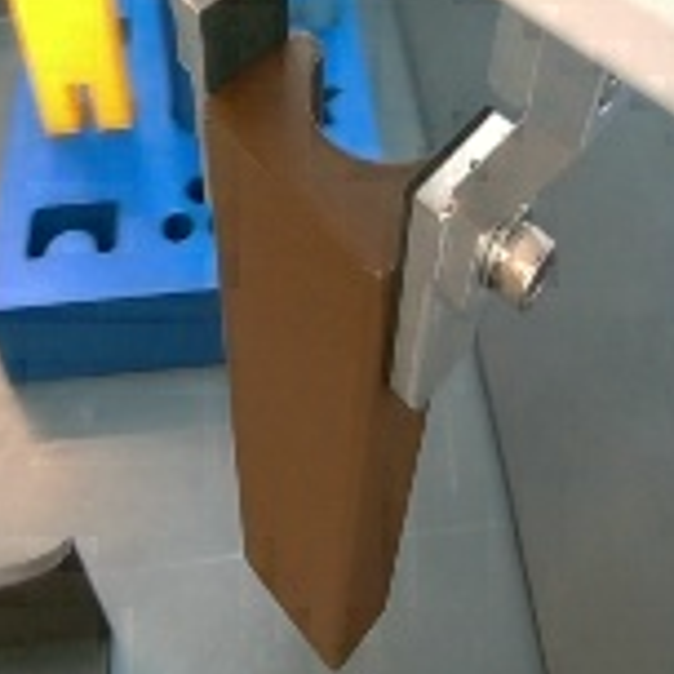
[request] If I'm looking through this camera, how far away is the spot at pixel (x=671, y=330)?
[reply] 328 millimetres
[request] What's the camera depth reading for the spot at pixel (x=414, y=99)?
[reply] 535 millimetres
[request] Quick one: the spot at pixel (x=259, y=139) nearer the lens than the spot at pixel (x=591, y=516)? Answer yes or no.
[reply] Yes
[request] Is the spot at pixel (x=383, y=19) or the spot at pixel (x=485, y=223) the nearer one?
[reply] The spot at pixel (x=485, y=223)
